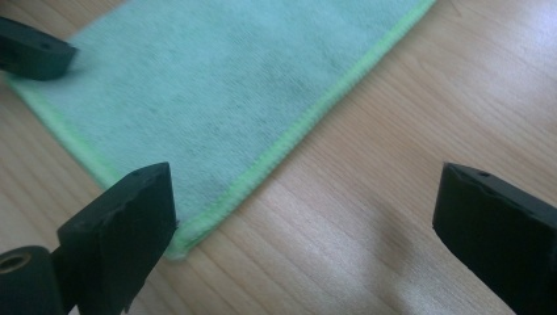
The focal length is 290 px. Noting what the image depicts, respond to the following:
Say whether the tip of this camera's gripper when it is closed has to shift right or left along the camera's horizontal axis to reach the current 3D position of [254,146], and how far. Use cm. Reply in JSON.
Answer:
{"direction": "left", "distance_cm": 1.9}

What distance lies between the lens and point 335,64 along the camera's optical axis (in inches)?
5.71

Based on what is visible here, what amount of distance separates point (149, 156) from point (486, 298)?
0.140 metres

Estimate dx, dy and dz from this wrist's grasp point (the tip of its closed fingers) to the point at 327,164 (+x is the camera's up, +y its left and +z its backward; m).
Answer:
(0.005, -0.013, -0.011)

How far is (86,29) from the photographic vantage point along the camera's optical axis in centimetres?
15.0

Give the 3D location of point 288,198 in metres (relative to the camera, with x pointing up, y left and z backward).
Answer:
(-0.017, -0.005, -0.116)

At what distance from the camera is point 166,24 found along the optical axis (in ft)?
0.500

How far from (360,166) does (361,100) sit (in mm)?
35

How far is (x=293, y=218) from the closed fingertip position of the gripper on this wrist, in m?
0.016

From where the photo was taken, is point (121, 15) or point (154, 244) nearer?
point (154, 244)

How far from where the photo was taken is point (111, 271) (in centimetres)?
5.9

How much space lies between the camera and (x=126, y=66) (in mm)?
139

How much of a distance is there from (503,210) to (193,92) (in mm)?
123

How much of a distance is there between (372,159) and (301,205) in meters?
0.038

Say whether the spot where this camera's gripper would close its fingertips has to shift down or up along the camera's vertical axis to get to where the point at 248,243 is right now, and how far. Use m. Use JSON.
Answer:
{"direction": "down", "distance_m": 0.024}

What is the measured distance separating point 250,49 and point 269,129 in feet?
0.162

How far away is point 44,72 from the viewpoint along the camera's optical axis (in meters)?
0.123

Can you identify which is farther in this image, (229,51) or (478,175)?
(229,51)

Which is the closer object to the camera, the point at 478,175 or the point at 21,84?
the point at 478,175

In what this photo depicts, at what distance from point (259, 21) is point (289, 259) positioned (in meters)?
0.125

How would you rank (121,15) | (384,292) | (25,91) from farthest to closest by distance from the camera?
(121,15) > (25,91) > (384,292)

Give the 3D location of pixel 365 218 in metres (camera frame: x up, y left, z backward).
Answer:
(-0.024, -0.035, -0.114)

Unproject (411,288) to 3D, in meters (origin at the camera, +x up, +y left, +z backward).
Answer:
(-0.048, -0.049, -0.104)

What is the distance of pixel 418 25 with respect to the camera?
16.3 cm

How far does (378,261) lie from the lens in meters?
0.107

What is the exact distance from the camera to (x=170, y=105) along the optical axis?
0.430ft

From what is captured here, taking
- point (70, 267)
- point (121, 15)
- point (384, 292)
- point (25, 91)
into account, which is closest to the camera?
point (70, 267)
